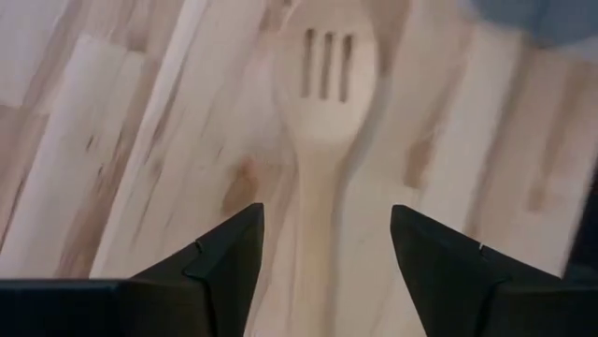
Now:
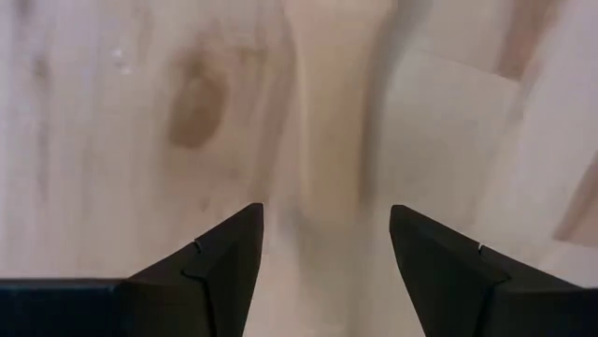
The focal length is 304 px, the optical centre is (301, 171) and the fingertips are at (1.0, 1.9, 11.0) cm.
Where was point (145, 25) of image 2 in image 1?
[218, 149]
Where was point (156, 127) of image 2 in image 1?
[215, 204]
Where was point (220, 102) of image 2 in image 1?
[253, 191]
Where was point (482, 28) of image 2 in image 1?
[395, 161]
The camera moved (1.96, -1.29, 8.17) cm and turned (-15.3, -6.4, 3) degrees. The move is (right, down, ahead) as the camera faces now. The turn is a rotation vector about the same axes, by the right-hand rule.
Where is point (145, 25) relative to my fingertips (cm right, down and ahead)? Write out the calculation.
Match in image 1: (218, 149)
Lens distortion: small
Corrected for the turn = (218, 149) rotated by (15.3, 6.4, -3) degrees = (247, 69)
Disparity in x = 247 - 145 = 102 px
Pixels from centre = 247 - 301 = -54 px
Depth = (focal length * move right - pixels from centre * move ahead) / disparity = (304 * 1.96 - (-54) * 8.17) / 102 = (595.84 - (-441.18)) / 102 = 1037.02 / 102 = 10.2 cm
Right of the camera = (x - centre x) * depth / focal length = (145 - 301) * 10.2 / 304 = -5.2 cm
Down from the camera = (y - centre y) * depth / focal length = (25 - 171) * 10.2 / 304 = -4.9 cm
From the fingertips = (right, down, depth) - fingertips = (-5.2, -4.9, 10.2) - (1.0, 1.9, 11.0) = (-6.2, -6.8, -0.8) cm
Would the fingertips close on that exact spot? no
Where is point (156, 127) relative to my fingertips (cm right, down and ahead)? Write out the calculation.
Match in image 1: (215, 204)
Lens distortion: small
Corrected for the turn = (215, 204) rotated by (15.3, 6.4, -3) degrees = (250, 126)
Disparity in x = 250 - 156 = 94 px
Pixels from centre = 250 - 301 = -51 px
Depth = (focal length * move right - pixels from centre * move ahead) / disparity = (304 * 1.96 - (-51) * 8.17) / 94 = (595.84 - (-416.67)) / 94 = 1012.51 / 94 = 10.8 cm
Right of the camera = (x - centre x) * depth / focal length = (156 - 301) * 10.8 / 304 = -5.2 cm
Down from the camera = (y - centre y) * depth / focal length = (127 - 171) * 10.8 / 304 = -1.6 cm
From the fingertips = (right, down, depth) - fingertips = (-5.2, -1.6, 10.8) - (1.0, 1.9, 11.0) = (-6.2, -3.5, -0.2) cm
Would the fingertips close on that exact spot? no
